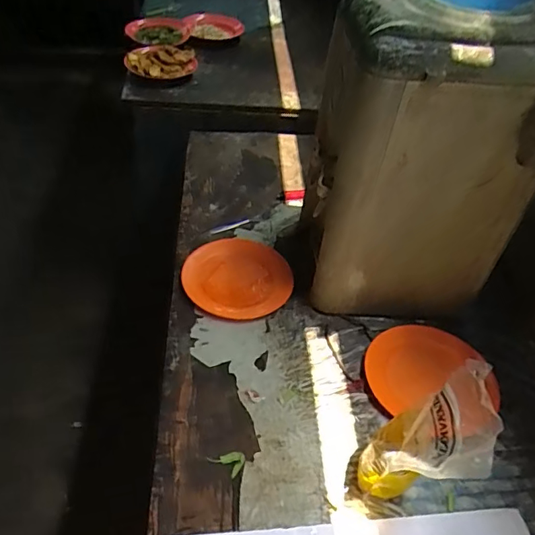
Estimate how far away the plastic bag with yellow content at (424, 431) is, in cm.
63.9
